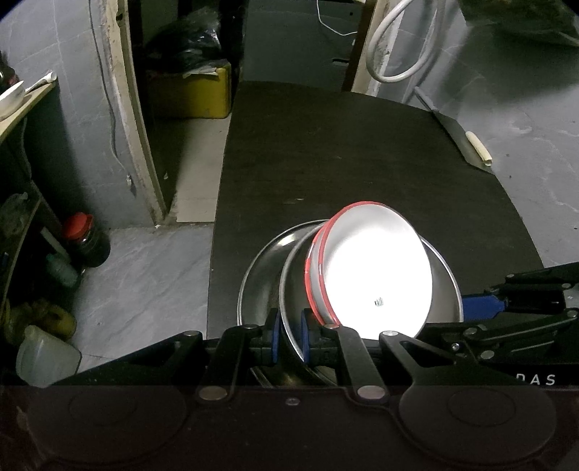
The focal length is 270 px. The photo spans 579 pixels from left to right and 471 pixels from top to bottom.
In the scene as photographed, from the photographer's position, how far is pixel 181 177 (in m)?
1.250

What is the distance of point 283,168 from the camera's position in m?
0.299

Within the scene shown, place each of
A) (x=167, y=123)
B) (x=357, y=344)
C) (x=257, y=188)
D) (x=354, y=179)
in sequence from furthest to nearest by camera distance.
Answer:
1. (x=167, y=123)
2. (x=354, y=179)
3. (x=257, y=188)
4. (x=357, y=344)

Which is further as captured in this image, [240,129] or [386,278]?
[240,129]

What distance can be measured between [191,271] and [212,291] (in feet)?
2.836

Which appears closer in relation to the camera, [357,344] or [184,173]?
[357,344]

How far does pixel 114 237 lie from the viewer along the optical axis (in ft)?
3.368

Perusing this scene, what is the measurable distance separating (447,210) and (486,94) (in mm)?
338

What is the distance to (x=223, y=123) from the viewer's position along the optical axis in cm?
153.8

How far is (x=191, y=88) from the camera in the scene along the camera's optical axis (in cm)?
132.5

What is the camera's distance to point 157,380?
0.200 ft

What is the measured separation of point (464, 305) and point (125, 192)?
43.43 inches

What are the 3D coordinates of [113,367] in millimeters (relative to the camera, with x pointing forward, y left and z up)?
(62, 53, -36)

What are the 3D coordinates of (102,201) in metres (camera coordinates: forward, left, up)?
(0.899, 0.783, 0.195)

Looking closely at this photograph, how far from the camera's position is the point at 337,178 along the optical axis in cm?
30.4

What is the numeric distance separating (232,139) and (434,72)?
588mm

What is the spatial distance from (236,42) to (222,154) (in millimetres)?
721

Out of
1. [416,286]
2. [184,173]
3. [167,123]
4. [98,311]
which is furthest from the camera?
[167,123]

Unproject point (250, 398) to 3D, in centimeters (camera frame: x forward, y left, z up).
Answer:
(5.7, 1.0, -3.6)

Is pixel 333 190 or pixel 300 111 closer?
pixel 333 190

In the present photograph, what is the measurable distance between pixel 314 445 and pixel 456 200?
0.377 m

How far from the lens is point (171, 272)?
3.243ft

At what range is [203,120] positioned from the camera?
5.050 ft
